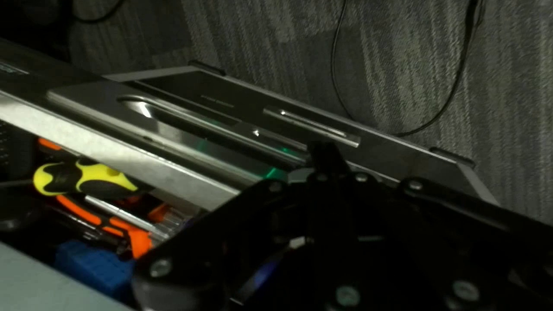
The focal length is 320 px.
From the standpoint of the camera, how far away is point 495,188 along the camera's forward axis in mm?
918

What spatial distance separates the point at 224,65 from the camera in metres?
1.06

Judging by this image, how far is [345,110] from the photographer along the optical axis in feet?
3.23

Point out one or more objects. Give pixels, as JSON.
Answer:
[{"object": "pull rail", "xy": [207, 125]}]

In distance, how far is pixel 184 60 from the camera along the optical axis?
1106 mm
